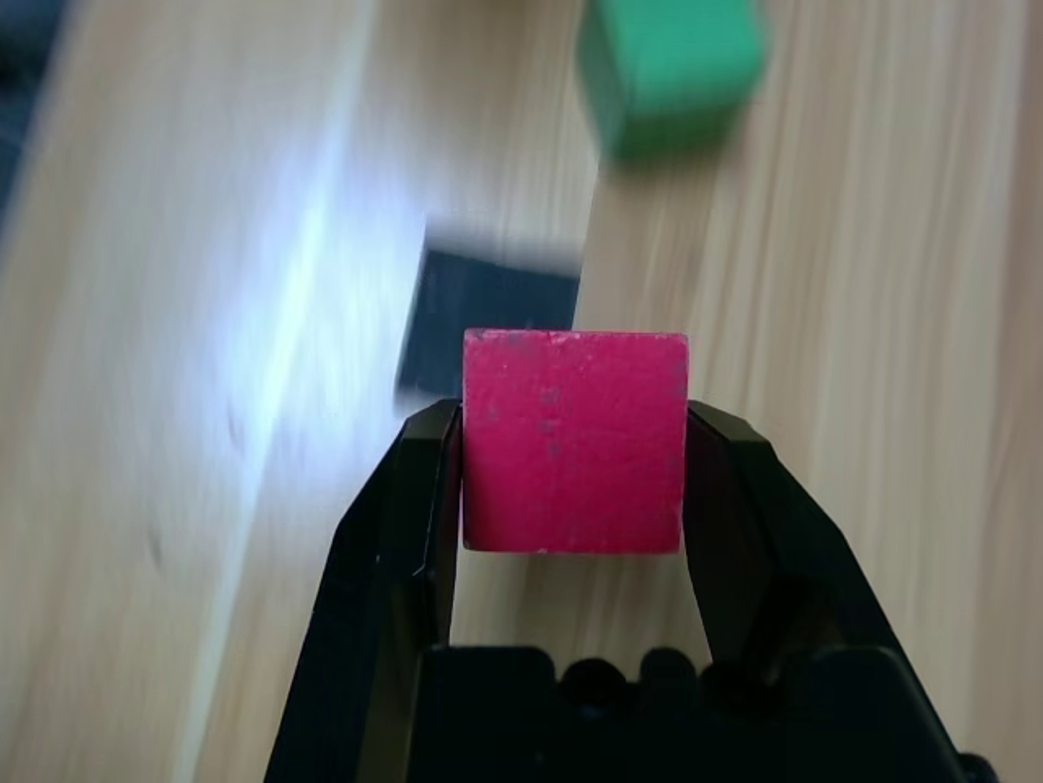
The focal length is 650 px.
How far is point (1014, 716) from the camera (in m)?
0.18
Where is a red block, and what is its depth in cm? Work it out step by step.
Pixel: (574, 415)
Edges: (465, 440), (683, 445)
Size in pixels = √((683 − 465)² + (445 − 440)²) = 218 px
Actual size ≈ 4.0 cm
Distance = focal length × actual size / size in pixels = 650 × 4.0 / 218 = 11.9 cm
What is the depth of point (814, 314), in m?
0.20
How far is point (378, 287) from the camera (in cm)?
19.3
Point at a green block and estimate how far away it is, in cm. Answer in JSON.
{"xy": [672, 69], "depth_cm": 17.3}
